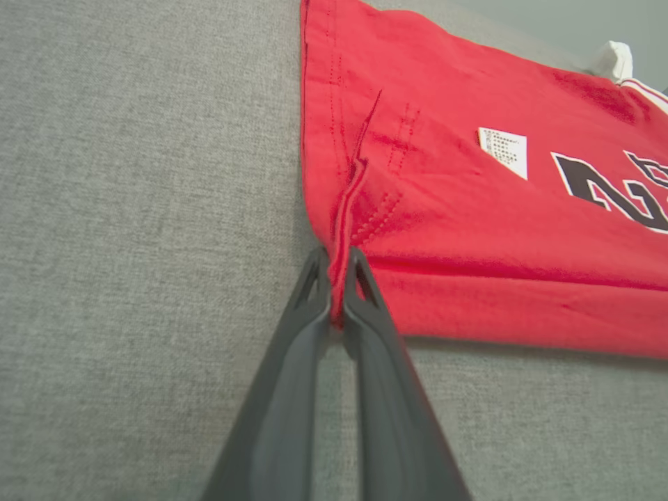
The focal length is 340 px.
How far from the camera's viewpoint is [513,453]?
0.393ft

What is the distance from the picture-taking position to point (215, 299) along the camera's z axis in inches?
4.08

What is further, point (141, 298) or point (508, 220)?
point (508, 220)

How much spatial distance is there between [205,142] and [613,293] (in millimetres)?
174

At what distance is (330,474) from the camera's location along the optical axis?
99 mm

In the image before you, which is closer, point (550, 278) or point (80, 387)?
point (80, 387)

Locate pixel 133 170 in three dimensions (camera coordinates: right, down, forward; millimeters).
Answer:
(-67, -27, 110)

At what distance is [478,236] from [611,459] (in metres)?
0.103

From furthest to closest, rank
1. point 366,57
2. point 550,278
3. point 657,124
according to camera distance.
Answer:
point 657,124
point 366,57
point 550,278

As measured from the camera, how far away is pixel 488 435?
0.119 metres

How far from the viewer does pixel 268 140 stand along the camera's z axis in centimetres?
13.2

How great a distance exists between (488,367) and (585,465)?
0.054 meters

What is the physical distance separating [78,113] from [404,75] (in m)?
0.148

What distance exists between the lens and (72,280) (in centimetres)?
9.3

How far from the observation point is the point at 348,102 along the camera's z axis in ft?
0.493

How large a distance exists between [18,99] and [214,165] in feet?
0.231

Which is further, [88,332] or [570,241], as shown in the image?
[570,241]

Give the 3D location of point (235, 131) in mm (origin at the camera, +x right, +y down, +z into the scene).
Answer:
(-39, -46, 129)

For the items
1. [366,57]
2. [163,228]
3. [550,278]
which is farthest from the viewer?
[366,57]

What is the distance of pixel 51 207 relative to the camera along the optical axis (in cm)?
9.7

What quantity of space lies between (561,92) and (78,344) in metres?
0.302

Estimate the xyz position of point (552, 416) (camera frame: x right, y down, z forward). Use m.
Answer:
(0.082, 0.062, 0.129)

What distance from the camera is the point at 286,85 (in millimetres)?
149
